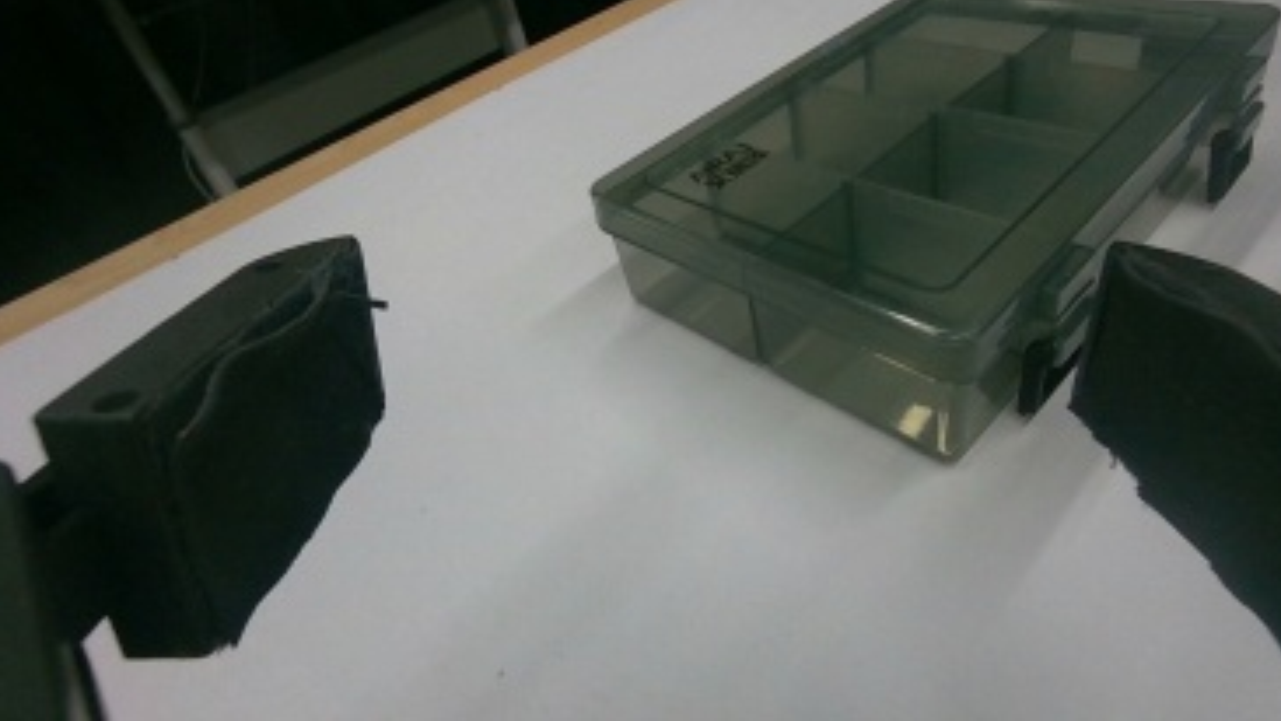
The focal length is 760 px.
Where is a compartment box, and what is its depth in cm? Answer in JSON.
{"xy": [862, 225], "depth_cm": 22.2}
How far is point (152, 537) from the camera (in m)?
0.06
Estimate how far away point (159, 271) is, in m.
0.36
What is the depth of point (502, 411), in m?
0.24
